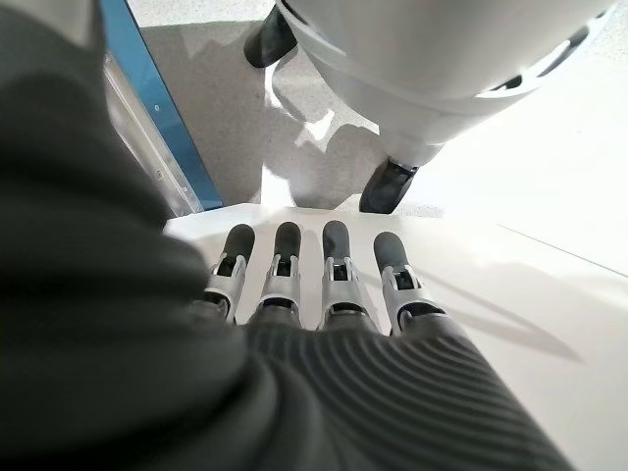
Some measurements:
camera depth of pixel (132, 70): 31 centimetres
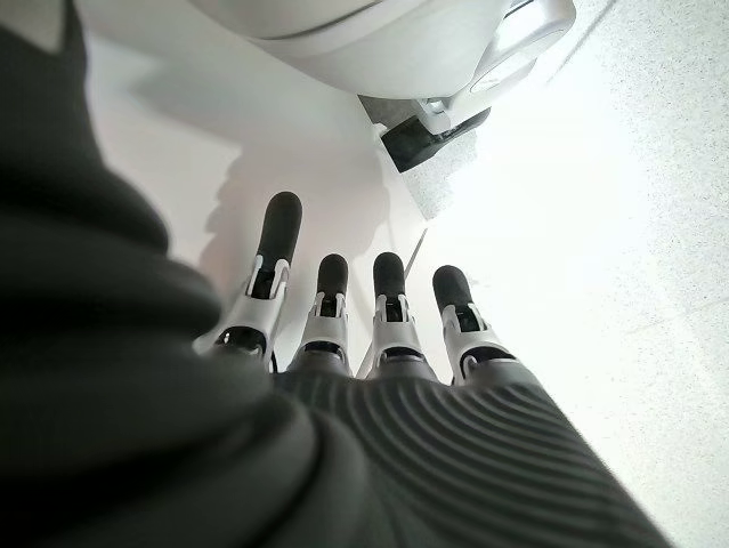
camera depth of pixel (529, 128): 53 centimetres
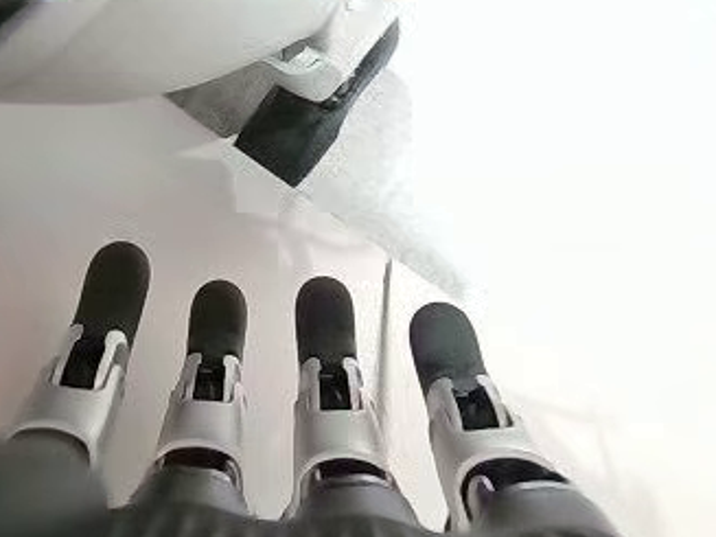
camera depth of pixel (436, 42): 58 centimetres
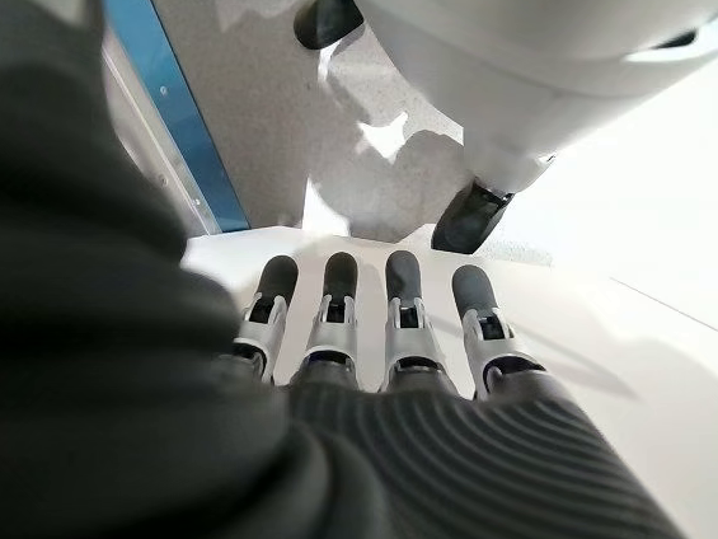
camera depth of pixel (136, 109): 32 centimetres
